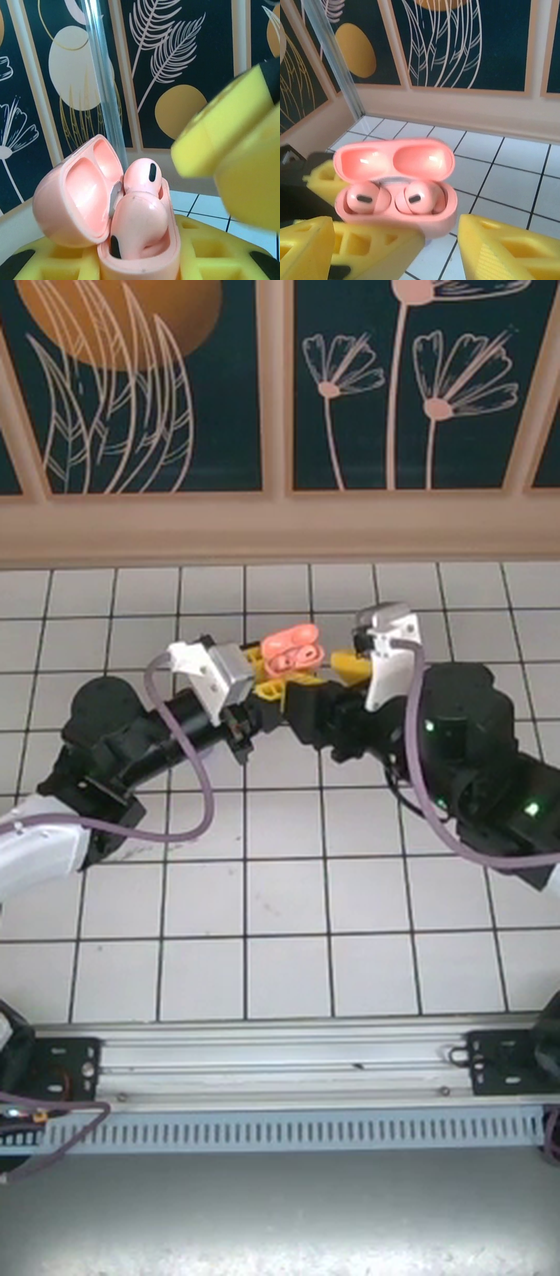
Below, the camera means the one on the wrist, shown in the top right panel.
(1) In the approach direction, what's the distance between the fingertips and the case located at (x=396, y=219)? Measure in cm.
Solution: 1.2 cm
